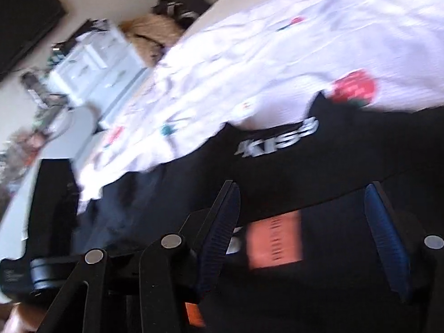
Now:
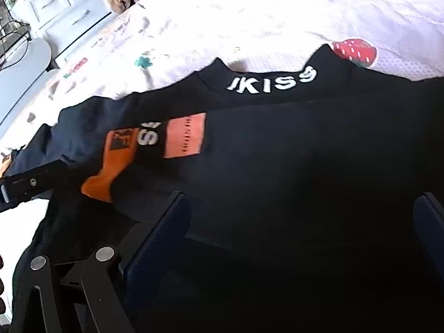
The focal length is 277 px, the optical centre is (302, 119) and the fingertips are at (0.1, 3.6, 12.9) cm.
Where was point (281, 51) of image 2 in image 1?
[288, 100]
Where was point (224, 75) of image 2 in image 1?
[234, 139]
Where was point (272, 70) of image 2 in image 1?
[279, 124]
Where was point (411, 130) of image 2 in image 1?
[409, 178]
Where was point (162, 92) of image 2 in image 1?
[185, 160]
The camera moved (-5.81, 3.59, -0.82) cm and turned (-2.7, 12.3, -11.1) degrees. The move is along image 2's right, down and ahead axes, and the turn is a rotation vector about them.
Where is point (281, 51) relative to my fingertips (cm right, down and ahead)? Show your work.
Match in image 1: (288, 100)
Lens distortion: small
Without the rotation = (288, 100) rotated by (2.7, -12.3, 11.1) degrees = (232, 78)
Parallax in x = 232 - 281 = -49 px
Pixels from centre = 232 - 302 = -70 px
Depth = (focal length * move right - pixels from centre * move ahead) / parallax = (277 * (-5.81) - (-70) * (-0.82)) / (-49) = (-1609.37 - 57.4) / (-49) = -1666.77 / (-49) = 34.0 cm
Right of the camera = (x - centre x) * depth / focal length = (281 - 302) * 34.0 / 277 = -2.6 cm
Down from the camera = (y - centre y) * depth / focal length = (51 - 119) * 34.0 / 277 = -8.3 cm
From the fingertips = (right, down, depth) - fingertips = (-2.6, -8.3, 34.0) - (0.1, 3.6, 12.9) = (-2.7, -11.9, 21.1) cm
Is that point where the fingertips would close? no
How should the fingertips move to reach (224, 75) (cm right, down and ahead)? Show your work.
Match in image 1: (234, 139)
Lens distortion: small
Without the rotation = (234, 139) rotated by (2.7, -12.3, 11.1) degrees = (165, 106)
Parallax in x = 165 - 224 = -59 px
Pixels from centre = 165 - 302 = -137 px
Depth = (focal length * move right - pixels from centre * move ahead) / parallax = (277 * (-5.81) - (-137) * (-0.82)) / (-59) = (-1609.37 - 112.34) / (-59) = -1721.71 / (-59) = 29.2 cm
Right of the camera: about -8.6 cm
Down from the camera: about -4.7 cm
From the fingertips = (right, down, depth) - fingertips = (-8.6, -4.7, 29.2) - (0.1, 3.6, 12.9) = (-8.7, -8.3, 16.3) cm
Is that point where the fingertips would close? no
